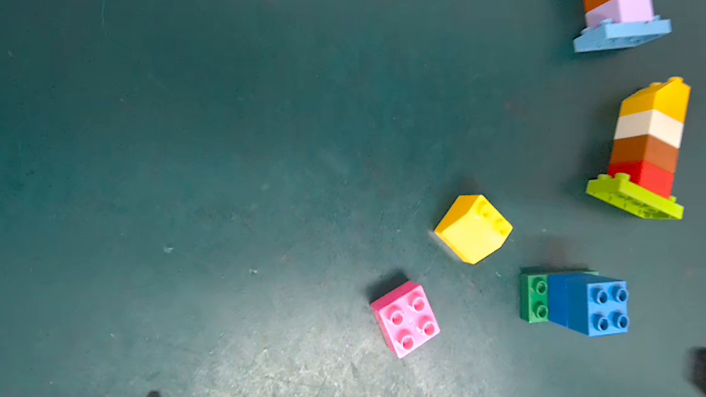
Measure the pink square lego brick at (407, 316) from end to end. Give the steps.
True size ≈ 3.3 cm
Opposite edges: (383, 332), (429, 304)
Apparent size = √((429 − 383)² + (332 − 304)²) = 54 px
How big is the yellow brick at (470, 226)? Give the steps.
True size ≈ 3.8 cm
Opposite edges: (451, 207), (495, 250)
Apparent size = √((495 − 451)² + (250 − 207)²) = 62 px
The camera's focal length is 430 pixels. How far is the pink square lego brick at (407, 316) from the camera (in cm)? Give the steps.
Depth = focal length × true size ÷ apparent size = 430 × 3.3 ÷ 54 = 26.3 cm
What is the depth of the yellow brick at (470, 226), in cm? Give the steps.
Depth = focal length × true size ÷ apparent size = 430 × 3.8 ÷ 62 = 26.4 cm
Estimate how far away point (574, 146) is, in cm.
33.1
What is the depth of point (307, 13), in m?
0.275
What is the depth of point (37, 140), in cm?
23.1
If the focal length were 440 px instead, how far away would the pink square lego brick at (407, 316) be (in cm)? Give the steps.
Depth = focal length × true size ÷ apparent size = 440 × 3.3 ÷ 54 = 26.9 cm
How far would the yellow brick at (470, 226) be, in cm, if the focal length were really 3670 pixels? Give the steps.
Depth = focal length × true size ÷ apparent size = 3670 × 3.8 ÷ 62 = 224.9 cm
